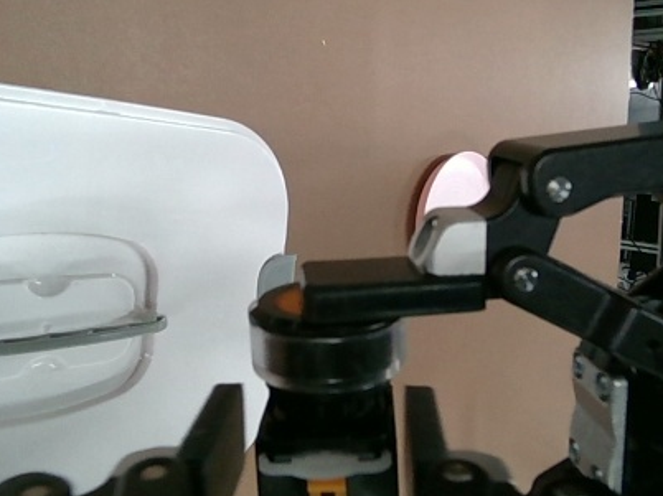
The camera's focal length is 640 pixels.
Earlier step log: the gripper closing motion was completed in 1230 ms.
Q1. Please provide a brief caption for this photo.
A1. Black robotic gripper above a brown surface

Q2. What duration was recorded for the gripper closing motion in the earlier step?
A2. The gripper closing motion was recorded as taking 1230 ms.

Q3. How far away does the point at (324, 368) sit from the point where this was shot? Answer in centimetres.
A3. 12.7

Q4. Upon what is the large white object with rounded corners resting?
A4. The large white object is resting on a brown surface.

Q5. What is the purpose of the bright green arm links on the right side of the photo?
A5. The arm links on the right side are black rather than bright green, and their exact purpose cannot be confirmed from the photo alone.

Q6. So is the surface at (380, 463) further from the camera than 30 centimeters, would you say?
A6. no

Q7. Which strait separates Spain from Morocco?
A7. The Strait of Gibraltar separates Spain from Morocco.

